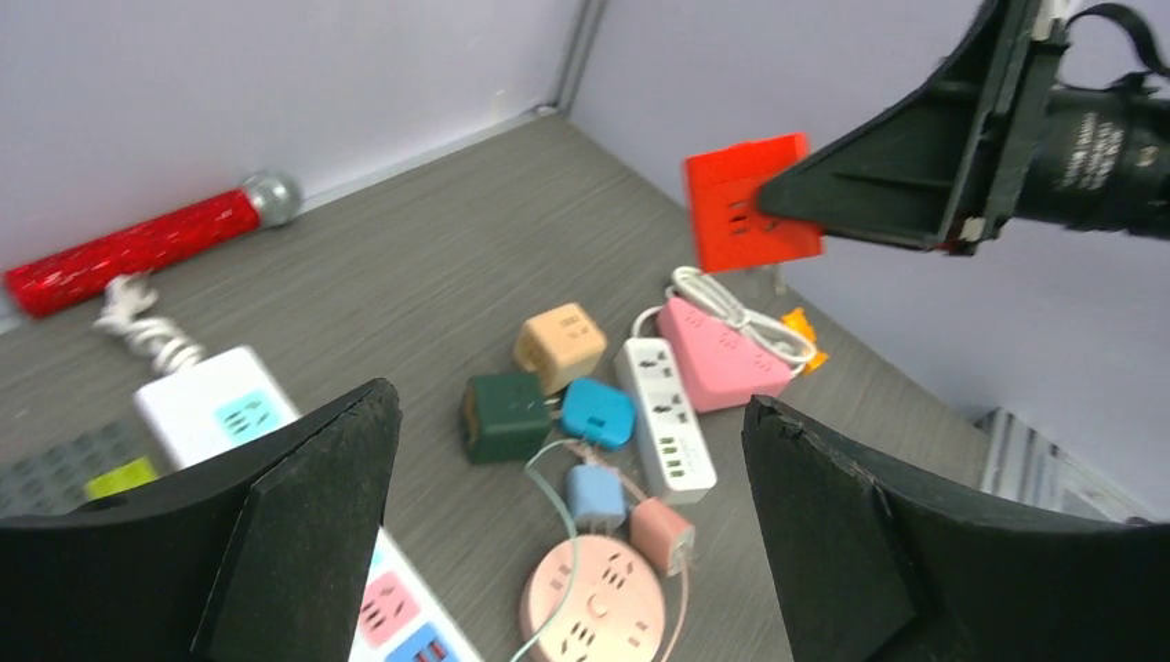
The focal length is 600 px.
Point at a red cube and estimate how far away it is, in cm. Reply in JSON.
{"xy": [747, 200], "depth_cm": 28.4}
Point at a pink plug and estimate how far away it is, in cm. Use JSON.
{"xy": [662, 535], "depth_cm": 44.9}
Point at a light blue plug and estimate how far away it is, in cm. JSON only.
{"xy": [596, 497], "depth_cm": 47.2}
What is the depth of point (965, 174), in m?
0.23
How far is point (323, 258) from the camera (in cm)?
57.0
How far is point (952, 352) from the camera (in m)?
0.75
